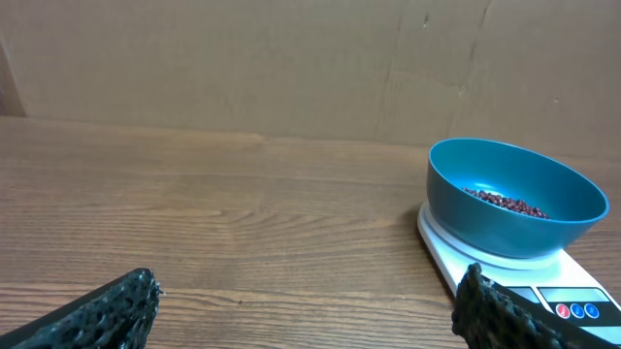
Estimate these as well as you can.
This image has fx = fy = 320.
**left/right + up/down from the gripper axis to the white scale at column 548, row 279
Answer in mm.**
right: 236; down: 158

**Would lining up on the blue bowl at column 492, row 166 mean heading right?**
yes

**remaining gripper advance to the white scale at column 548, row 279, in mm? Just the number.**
163

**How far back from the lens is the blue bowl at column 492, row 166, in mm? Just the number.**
403

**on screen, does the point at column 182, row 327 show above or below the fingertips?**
below

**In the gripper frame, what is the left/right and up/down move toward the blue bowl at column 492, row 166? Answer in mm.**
right: 231; down: 94

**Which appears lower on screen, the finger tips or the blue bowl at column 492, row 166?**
the finger tips

